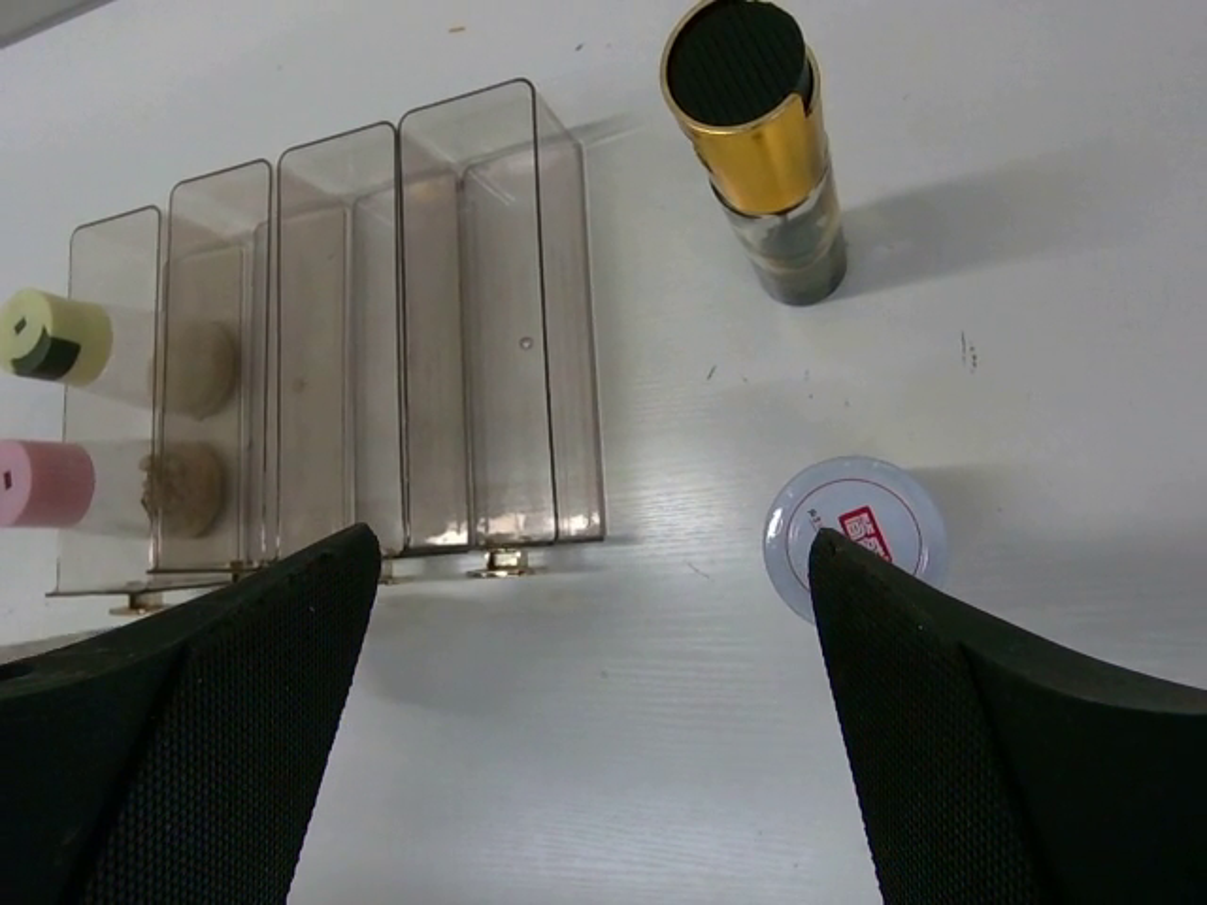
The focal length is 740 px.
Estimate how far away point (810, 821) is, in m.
0.333
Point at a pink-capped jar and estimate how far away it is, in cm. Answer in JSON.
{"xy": [40, 483], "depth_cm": 37.3}
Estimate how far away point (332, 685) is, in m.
0.125
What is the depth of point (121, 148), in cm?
53.4
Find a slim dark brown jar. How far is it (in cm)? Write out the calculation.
Location: (759, 163)
Opposite edges: (710, 176), (823, 120)
Apparent size = sqrt((823 - 710)^2 + (176 - 120)^2) = 126 px
Physical size: about 3.6 cm
Depth = focal length * physical size / apparent size = 740 * 3.6 / 126 = 21.1 cm
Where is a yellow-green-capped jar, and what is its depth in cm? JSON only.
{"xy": [51, 336], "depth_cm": 37.6}
